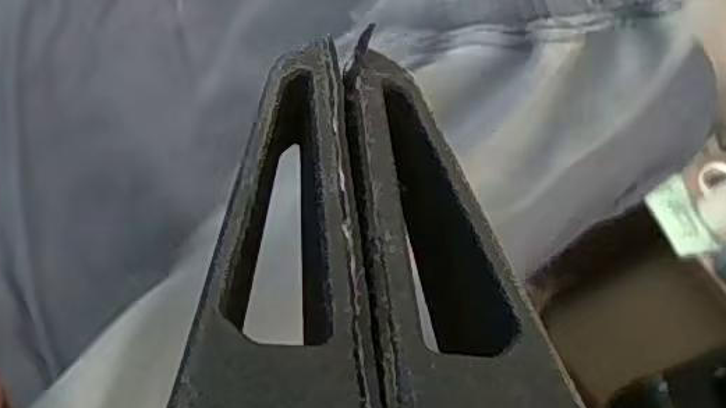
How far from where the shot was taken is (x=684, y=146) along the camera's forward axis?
1539mm

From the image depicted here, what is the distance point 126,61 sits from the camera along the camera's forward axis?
3.021ft

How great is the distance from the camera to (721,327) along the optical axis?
4.953 ft

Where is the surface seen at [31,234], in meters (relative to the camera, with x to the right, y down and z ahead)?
(-0.277, 0.026, 0.743)

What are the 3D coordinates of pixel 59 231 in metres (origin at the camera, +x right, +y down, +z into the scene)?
(-0.259, 0.024, 0.761)

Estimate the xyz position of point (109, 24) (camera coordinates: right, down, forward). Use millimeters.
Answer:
(-271, -191, 936)

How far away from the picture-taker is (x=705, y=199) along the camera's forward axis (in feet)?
4.835

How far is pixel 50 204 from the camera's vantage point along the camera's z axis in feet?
2.544

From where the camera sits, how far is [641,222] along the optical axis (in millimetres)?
1554

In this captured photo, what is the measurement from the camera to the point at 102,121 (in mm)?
863

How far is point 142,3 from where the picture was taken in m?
0.981

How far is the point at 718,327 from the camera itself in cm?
151.5
